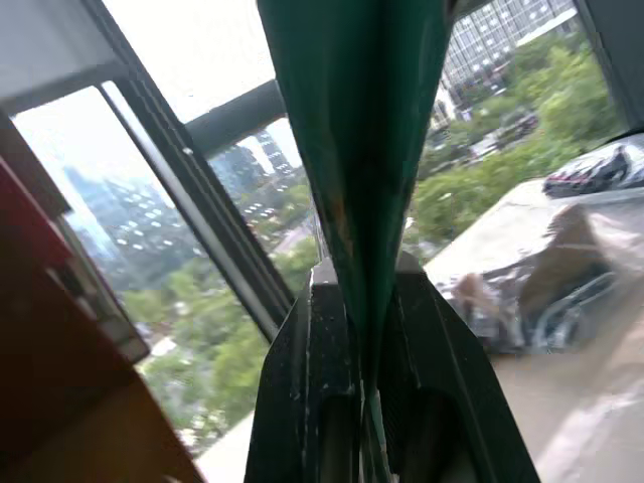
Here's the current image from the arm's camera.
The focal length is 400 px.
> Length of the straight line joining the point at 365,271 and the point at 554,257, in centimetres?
A string stretched from the point at 365,271 to the point at 554,257 would measure 35.2 centimetres.
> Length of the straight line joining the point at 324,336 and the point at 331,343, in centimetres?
A string stretched from the point at 324,336 to the point at 331,343 would measure 0.2 centimetres.
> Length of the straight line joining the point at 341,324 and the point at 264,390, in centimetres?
A string stretched from the point at 341,324 to the point at 264,390 would measure 1.6 centimetres.
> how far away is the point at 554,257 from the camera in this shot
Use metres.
The depth of the point at 554,257 is 0.351 metres.
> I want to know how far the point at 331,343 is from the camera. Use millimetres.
The distance between the lens and the point at 331,343 is 64 millimetres.
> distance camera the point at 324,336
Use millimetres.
Looking through the camera, the point at 324,336 is about 65 millimetres away.
